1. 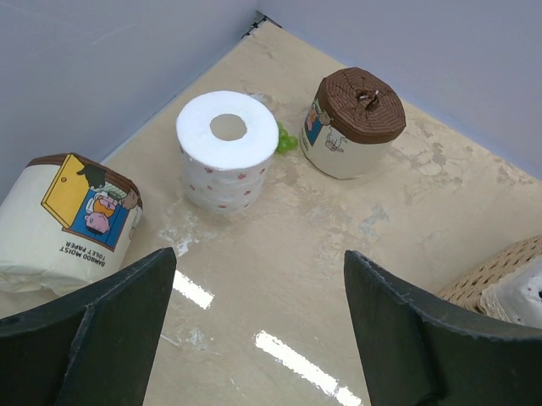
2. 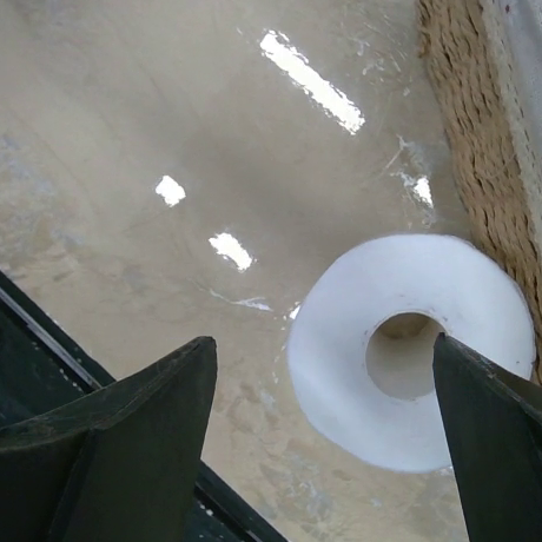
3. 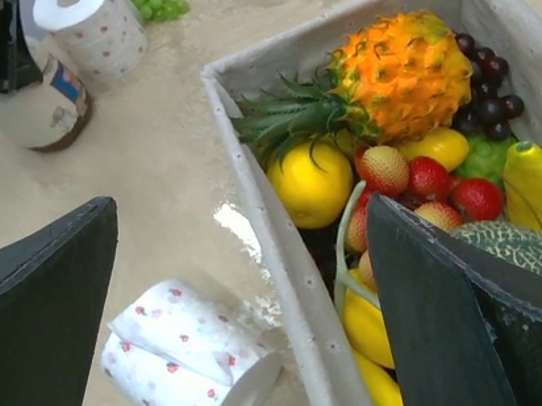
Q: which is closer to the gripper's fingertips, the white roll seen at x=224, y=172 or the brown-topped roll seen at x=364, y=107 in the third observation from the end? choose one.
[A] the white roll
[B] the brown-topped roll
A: A
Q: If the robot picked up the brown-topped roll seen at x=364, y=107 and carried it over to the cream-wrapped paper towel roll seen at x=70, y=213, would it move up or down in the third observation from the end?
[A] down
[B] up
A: A
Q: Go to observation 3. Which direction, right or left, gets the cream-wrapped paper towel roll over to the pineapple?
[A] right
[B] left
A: A
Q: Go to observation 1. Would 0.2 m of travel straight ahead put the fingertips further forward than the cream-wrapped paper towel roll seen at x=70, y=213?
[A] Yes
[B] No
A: A
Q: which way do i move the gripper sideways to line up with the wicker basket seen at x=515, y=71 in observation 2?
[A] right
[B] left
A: A
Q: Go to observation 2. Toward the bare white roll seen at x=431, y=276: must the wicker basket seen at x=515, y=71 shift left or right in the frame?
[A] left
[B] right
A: A
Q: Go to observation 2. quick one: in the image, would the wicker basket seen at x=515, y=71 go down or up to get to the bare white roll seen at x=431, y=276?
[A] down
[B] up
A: A
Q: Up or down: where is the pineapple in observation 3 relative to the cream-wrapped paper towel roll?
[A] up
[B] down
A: A
